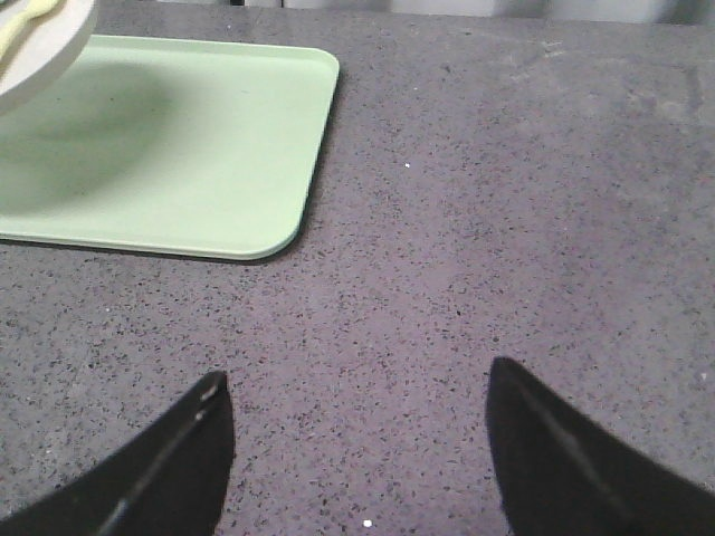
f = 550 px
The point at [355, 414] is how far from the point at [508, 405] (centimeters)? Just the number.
20.2
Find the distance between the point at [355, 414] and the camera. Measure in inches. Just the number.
11.5
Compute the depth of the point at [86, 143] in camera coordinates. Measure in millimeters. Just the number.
444
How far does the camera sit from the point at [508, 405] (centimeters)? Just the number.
10.0
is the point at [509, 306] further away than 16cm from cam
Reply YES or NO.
YES.
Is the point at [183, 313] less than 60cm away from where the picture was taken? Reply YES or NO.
YES.
